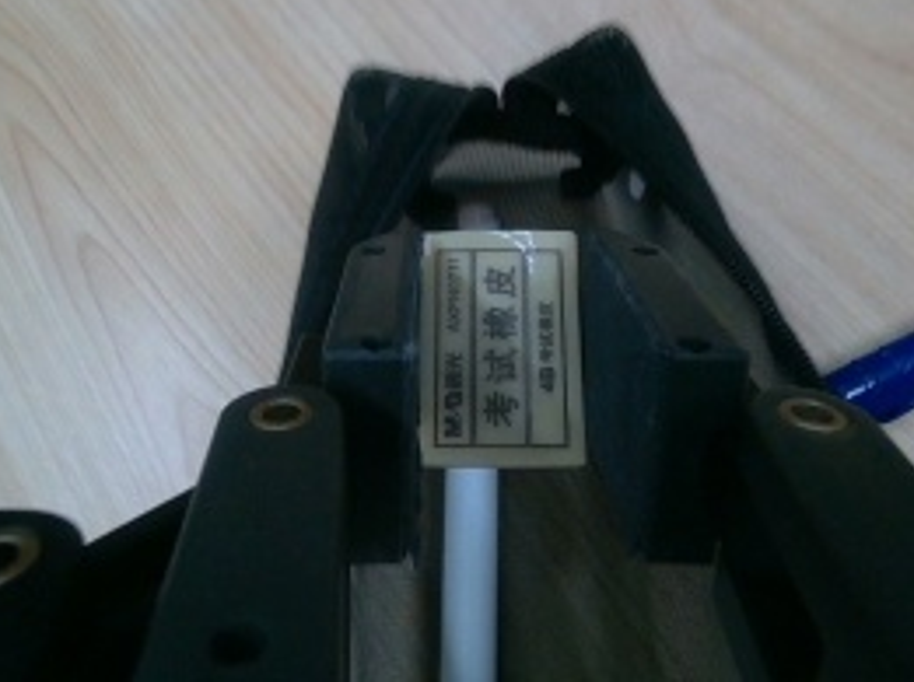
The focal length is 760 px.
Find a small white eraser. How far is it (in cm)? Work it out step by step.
Location: (502, 323)
Opposite edges: (502, 232), (502, 466)
Size in pixels = 466 - 232 = 234 px
Physical size ≈ 3.2 cm
Distance = focal length * physical size / size in pixels = 760 * 3.2 / 234 = 10.4 cm
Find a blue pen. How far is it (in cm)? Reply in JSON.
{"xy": [894, 375], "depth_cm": 17.8}
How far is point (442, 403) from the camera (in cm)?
9.6
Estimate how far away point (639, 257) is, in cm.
9.2
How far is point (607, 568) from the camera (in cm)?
17.9
